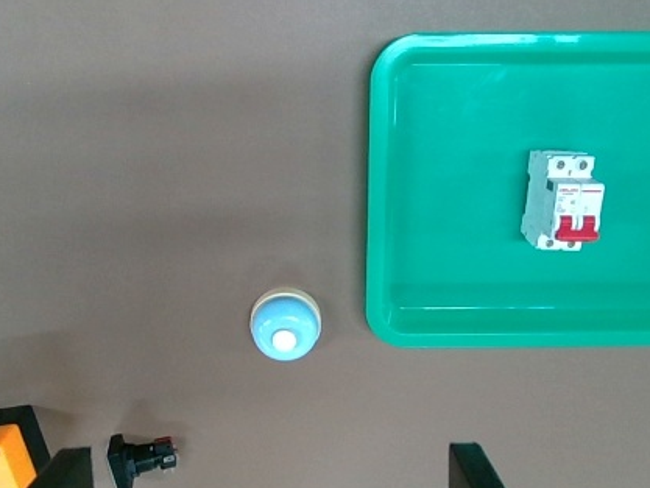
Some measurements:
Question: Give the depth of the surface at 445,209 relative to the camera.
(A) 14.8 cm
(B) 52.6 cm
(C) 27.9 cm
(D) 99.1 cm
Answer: (B)

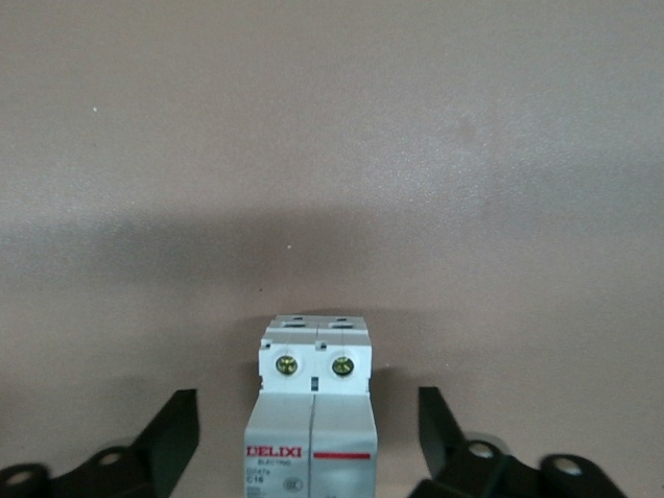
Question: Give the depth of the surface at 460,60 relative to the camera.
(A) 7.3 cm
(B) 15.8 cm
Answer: (B)

